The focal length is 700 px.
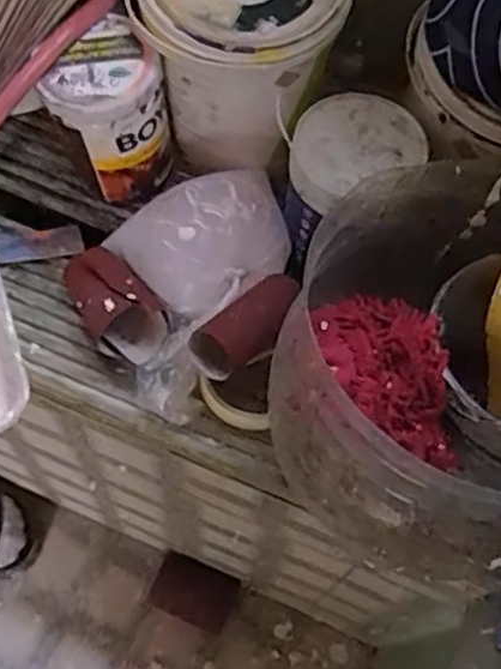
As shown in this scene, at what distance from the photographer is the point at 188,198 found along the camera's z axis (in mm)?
570

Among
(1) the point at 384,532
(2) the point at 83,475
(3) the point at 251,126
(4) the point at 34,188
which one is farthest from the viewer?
(2) the point at 83,475

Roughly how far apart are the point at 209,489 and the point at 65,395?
15.6 cm

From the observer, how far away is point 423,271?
1.835ft

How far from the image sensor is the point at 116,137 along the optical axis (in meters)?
0.589

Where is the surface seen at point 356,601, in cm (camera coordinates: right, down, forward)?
(12.1, 30.1, 82.3)

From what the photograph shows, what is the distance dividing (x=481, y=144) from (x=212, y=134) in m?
0.242

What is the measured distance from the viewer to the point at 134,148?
0.611m

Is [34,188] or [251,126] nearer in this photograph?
[251,126]

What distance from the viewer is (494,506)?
379 millimetres

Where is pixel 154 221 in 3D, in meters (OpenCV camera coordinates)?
(-0.080, -0.094, 0.579)

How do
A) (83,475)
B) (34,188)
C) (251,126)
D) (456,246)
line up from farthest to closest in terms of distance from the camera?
(83,475), (34,188), (251,126), (456,246)

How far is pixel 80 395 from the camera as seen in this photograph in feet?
1.986

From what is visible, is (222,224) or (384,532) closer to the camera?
(384,532)

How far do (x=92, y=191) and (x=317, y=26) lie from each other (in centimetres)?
27.7

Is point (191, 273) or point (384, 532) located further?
point (191, 273)

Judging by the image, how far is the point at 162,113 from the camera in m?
0.615

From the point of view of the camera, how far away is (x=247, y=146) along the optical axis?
63.1cm

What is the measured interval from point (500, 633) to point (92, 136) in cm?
51.2

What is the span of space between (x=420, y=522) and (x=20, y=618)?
77.4 cm

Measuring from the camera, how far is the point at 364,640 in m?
0.987

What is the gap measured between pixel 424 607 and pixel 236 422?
0.967 ft

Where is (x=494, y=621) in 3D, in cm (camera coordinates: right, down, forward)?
(19.3, 22.6, 57.1)
